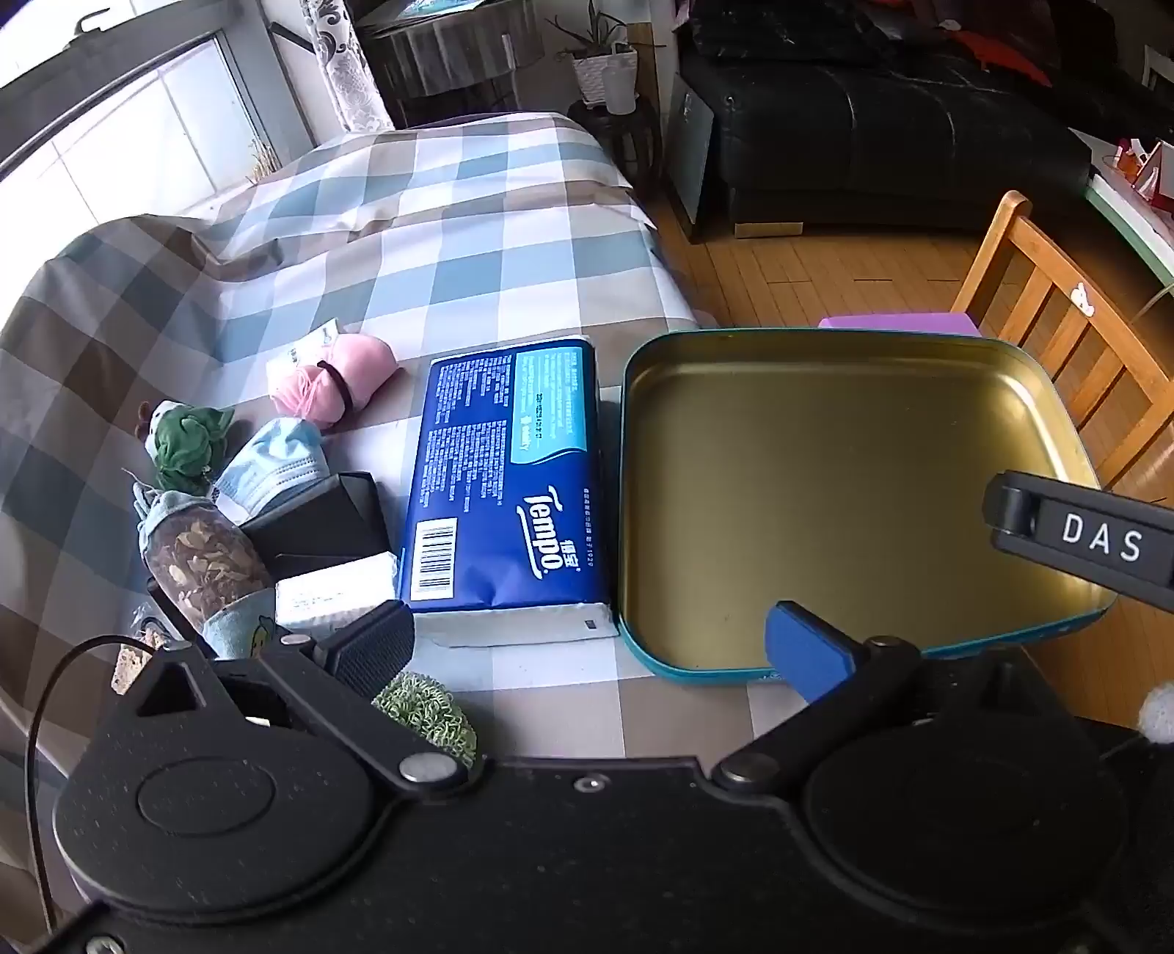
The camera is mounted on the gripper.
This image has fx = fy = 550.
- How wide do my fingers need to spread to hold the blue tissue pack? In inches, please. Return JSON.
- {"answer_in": 3.5}
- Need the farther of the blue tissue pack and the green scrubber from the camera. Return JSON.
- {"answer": "blue tissue pack"}
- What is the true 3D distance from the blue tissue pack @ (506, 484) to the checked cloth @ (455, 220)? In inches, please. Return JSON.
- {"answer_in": 13.7}
